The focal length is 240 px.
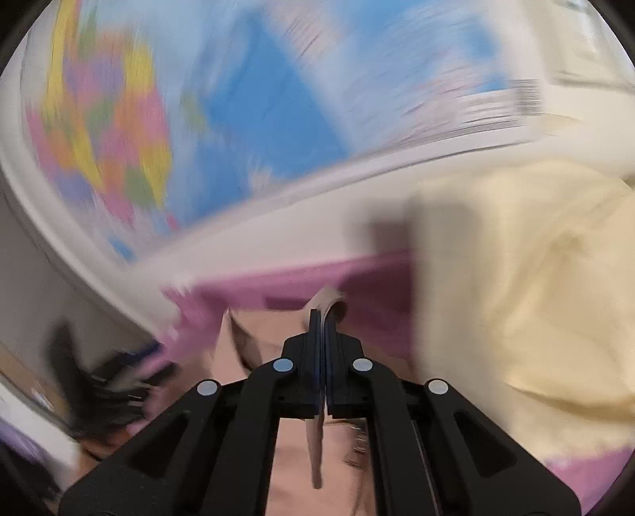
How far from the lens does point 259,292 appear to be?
322mm

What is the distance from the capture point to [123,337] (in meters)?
1.031

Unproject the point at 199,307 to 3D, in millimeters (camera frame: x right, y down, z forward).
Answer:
(-227, 89, 431)

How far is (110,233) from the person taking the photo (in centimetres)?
38.5

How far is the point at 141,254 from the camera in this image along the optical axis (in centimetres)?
40.2

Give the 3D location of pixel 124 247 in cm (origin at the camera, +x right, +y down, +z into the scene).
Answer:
(-41.2, -3.0, 40.8)

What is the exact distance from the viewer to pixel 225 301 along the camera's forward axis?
14.69 inches

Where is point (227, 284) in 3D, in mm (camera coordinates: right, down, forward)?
(-134, 35, 350)

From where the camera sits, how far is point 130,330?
1077 mm

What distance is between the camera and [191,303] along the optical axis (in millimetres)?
445

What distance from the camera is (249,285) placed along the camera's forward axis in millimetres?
328

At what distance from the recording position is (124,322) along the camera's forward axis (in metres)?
1.053
